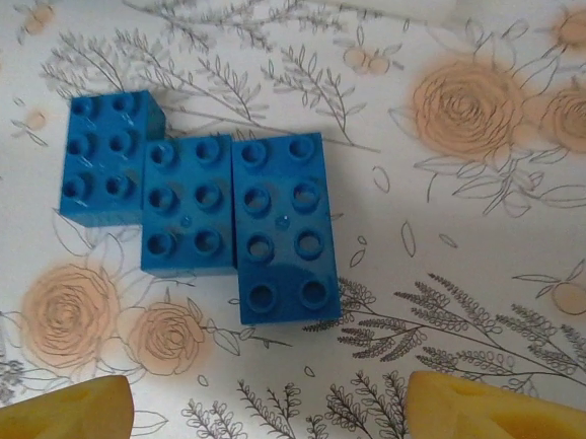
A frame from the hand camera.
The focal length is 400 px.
Operator: Someone behind the camera is looking at the blue lego located at <188, 233>. Which way should they turn their head to see the blue brick located at <283, 223>, right or left?
Robot: right
Operator: Would denying that the blue brick located at <283, 223> is to the right of the blue lego located at <188, 233> be a mistake?
Robot: yes
